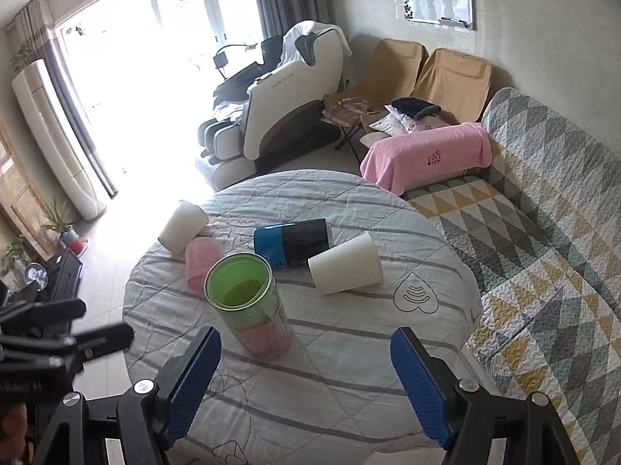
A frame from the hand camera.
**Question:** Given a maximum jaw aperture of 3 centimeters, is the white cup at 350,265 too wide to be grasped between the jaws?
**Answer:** yep

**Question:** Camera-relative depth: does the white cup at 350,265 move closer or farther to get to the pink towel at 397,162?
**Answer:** farther

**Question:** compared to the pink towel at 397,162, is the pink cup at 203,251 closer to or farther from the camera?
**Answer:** closer

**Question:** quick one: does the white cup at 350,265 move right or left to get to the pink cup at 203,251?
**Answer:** left

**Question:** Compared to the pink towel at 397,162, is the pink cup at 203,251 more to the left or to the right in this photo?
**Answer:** left

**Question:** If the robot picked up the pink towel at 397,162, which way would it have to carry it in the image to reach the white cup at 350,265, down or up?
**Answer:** down

